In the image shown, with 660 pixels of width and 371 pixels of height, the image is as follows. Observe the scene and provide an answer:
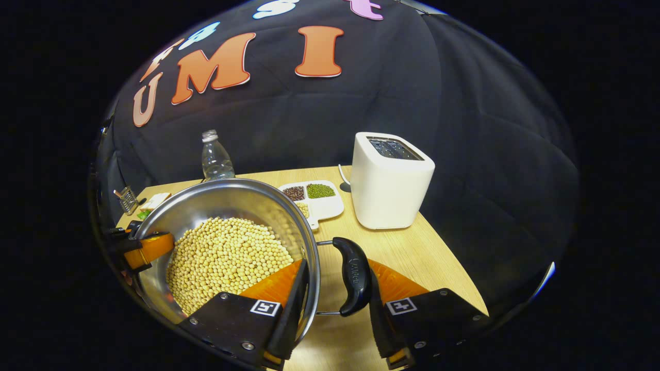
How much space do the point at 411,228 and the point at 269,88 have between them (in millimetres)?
578

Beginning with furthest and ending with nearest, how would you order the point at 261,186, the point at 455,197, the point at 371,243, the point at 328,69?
the point at 455,197, the point at 328,69, the point at 371,243, the point at 261,186

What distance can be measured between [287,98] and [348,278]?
547 mm

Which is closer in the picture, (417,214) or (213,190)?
(213,190)

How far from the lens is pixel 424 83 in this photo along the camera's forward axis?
0.406 m

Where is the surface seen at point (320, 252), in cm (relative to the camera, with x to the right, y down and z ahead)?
(-1.7, 11.0, 23.7)

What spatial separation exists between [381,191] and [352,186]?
139 millimetres

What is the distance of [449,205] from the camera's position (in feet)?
1.750

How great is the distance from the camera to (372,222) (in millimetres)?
260

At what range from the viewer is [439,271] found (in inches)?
7.01

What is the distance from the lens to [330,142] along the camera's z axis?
558 millimetres

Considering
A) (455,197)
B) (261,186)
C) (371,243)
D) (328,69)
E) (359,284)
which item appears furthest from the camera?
(455,197)

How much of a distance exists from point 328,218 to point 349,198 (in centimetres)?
9.1

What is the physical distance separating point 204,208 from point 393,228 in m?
0.309

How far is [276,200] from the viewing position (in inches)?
6.40

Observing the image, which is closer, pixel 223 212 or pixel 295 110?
pixel 223 212

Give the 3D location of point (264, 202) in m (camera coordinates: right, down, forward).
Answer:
(-0.076, 0.017, 0.176)

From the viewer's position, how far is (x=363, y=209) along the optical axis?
0.263 meters

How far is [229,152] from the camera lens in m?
0.511

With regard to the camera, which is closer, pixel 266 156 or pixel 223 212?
pixel 223 212

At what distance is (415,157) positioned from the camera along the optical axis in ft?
0.818

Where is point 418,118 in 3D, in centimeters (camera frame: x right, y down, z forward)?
(33.0, -30.4, 50.5)

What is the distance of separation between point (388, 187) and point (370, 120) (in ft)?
1.334
